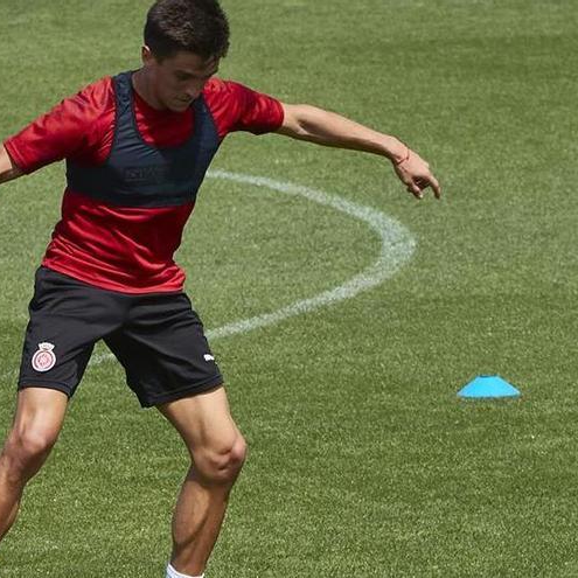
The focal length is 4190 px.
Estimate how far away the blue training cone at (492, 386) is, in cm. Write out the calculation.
Endpoints: (456, 393), (520, 393)
Physical size ≈ 33.3 cm
Size in pixels = 520 - 456 = 64 px
Distance = focal length * physical size / size in pixels = 4190 * 33.3 / 64 = 2180.1 cm
